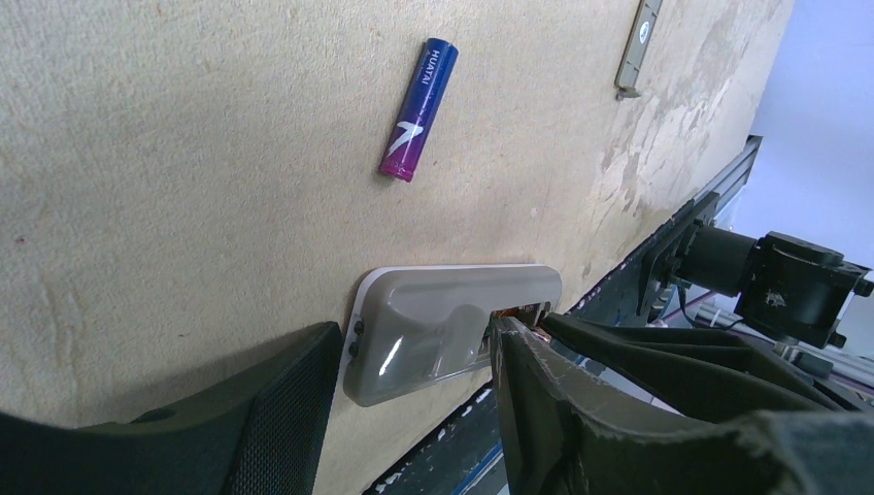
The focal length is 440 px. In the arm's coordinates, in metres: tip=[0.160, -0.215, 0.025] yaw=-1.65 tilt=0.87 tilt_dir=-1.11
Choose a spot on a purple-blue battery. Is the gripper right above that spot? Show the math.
Purple-blue battery: pixel (438, 57)
Going straight down, the gripper lands at: (411, 319)
Offset right in the image ≈ 0.019 m
Offset up in the image ≈ 0.082 m
Image right, in the arm's axes = (cos(yaw), sin(yaw)) = (cos(-1.65), sin(-1.65)) = (-0.079, -0.997)
Image up, in the arm's axes = (-sin(yaw), cos(yaw)) = (0.997, -0.079)
Move = offset right · image right + offset up · image up = 0.019 · (-0.079, -0.997) + 0.082 · (0.997, -0.079) = (0.080, -0.025) m
New position = tip + move = (0.160, -0.215) + (0.080, -0.025) = (0.240, -0.240) m
Distance to move = √(0.080² + (-0.025)²) = 0.084 m
Lined up (within 0.02 m)? 0.084 ≥ 0.02, so no
